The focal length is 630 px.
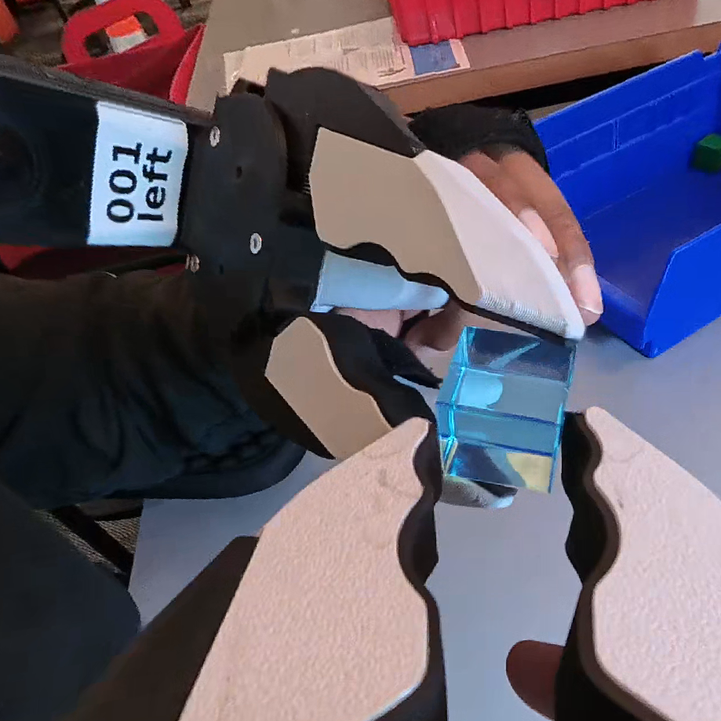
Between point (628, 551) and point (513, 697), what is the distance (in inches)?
10.67

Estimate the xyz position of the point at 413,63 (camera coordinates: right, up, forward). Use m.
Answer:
(0.078, 0.345, 0.834)

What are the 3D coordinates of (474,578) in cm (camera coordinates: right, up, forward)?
(6.9, -13.3, 36.1)

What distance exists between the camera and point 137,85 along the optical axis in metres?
1.165

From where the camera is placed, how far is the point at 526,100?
83.8 cm

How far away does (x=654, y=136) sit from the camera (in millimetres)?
599

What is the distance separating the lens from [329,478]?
108mm

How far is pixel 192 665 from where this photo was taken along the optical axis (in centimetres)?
7.6

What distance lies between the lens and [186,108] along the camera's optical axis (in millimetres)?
238

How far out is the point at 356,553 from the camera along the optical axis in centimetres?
9.0

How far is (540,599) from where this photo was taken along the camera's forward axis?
33.8 cm
